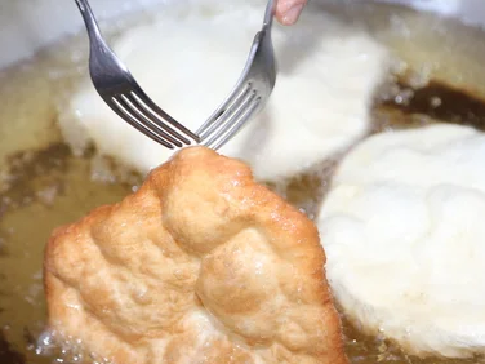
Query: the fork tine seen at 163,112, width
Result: Around 0.3 cm, I'd say.
